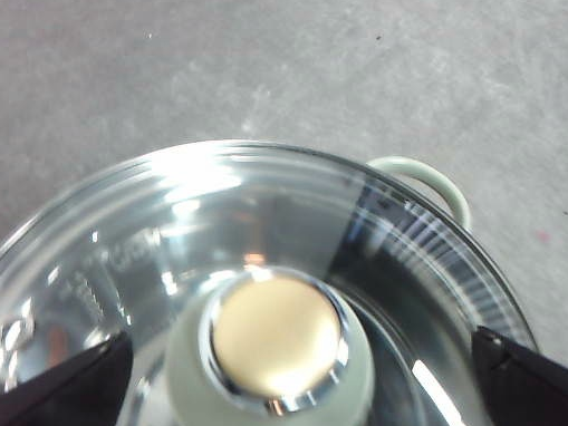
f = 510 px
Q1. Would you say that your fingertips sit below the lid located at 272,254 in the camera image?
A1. yes

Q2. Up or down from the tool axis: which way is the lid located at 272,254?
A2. down

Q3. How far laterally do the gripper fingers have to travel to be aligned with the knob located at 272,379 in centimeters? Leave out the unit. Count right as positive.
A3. -0.9

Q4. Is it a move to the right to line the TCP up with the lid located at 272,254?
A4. no

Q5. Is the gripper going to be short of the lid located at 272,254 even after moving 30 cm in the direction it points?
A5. no

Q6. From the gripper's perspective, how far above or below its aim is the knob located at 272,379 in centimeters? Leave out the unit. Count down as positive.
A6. +1.7

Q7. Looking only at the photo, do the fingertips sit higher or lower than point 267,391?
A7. higher

